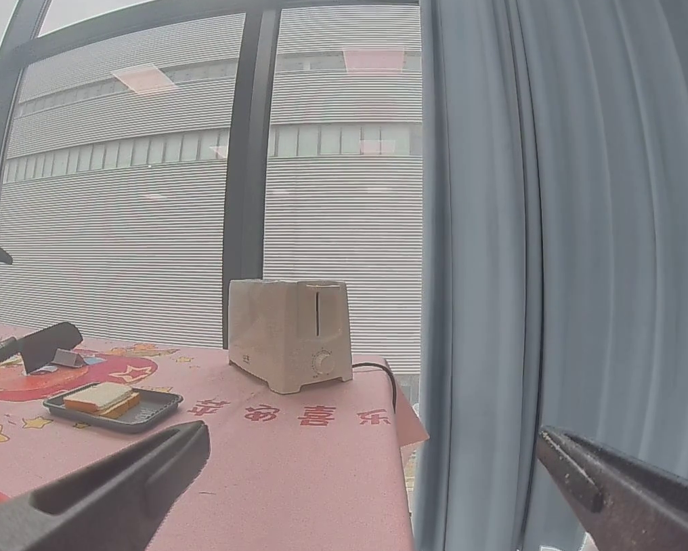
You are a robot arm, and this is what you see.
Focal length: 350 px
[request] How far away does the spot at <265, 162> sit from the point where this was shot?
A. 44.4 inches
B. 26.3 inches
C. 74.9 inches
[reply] A.
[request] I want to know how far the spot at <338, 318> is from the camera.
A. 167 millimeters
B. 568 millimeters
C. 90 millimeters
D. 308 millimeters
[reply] B.
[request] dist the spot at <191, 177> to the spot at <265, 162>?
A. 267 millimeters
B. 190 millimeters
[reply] A.
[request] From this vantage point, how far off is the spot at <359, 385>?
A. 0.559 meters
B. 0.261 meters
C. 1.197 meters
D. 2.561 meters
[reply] A.
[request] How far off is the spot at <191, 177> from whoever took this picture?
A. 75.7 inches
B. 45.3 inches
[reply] B.
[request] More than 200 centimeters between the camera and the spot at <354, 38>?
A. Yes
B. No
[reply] B.
